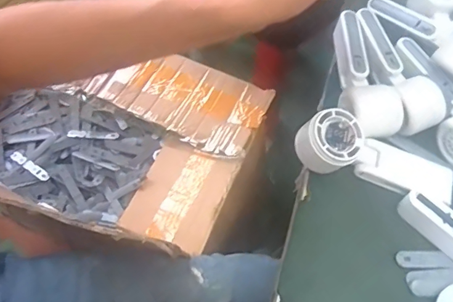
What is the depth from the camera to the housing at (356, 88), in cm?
49.0
